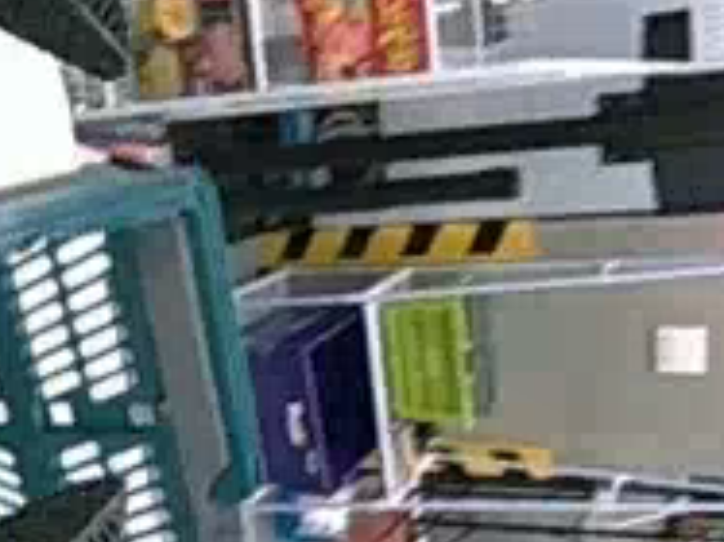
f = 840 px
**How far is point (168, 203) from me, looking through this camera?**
39.5 cm.

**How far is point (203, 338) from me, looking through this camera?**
43.6 cm.

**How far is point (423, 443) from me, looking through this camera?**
215.7 cm.

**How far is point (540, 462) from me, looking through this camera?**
226.3 cm.

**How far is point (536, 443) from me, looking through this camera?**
229.0 cm.

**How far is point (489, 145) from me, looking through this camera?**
137.3 cm.

